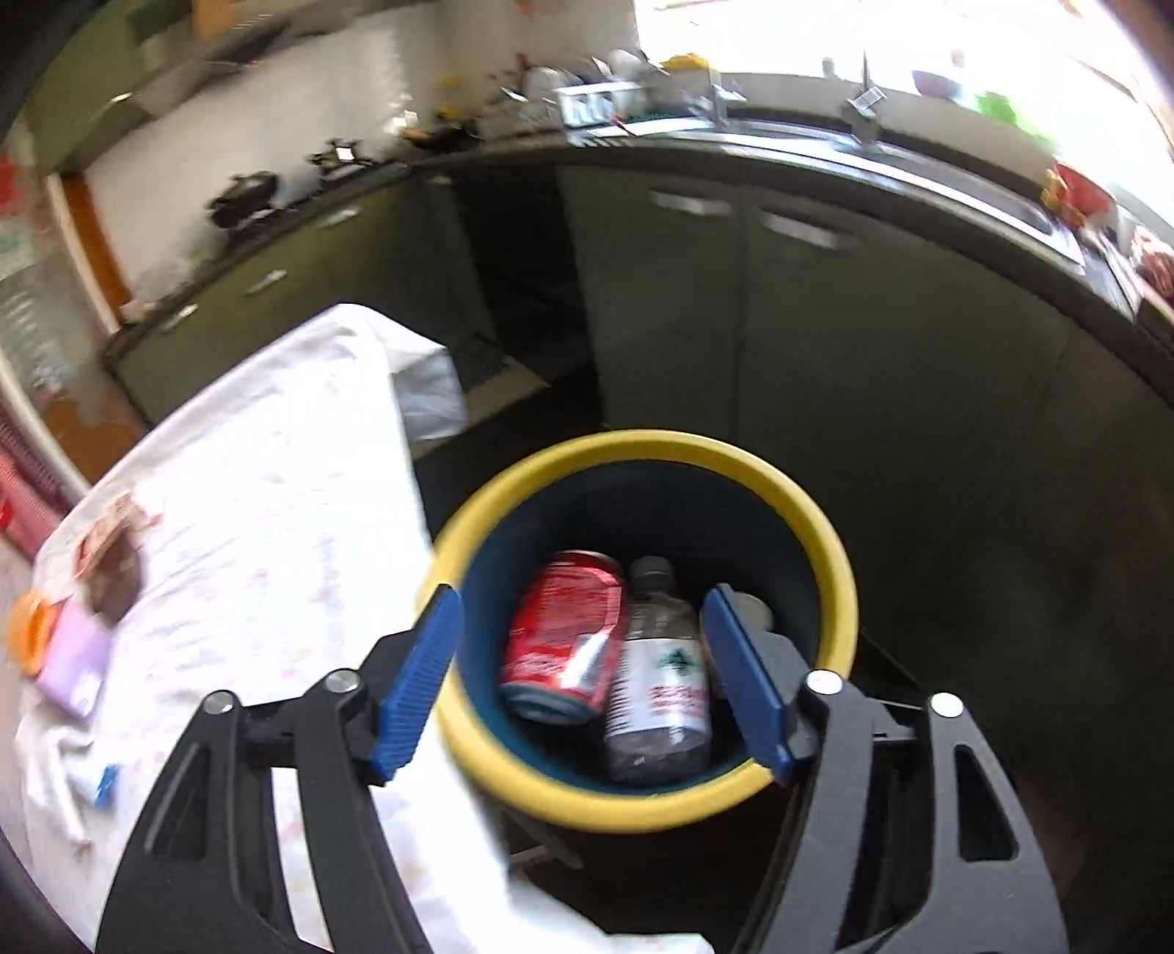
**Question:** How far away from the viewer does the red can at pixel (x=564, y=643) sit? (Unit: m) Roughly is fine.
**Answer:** 0.27 m or so.

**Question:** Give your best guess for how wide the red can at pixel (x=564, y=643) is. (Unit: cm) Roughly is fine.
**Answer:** About 7 cm, judging by the image.

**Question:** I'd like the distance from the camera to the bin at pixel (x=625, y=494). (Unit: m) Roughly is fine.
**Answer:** Somewhere near 0.31 m.

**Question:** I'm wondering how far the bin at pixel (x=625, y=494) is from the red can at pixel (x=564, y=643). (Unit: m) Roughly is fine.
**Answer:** roughly 0.11 m

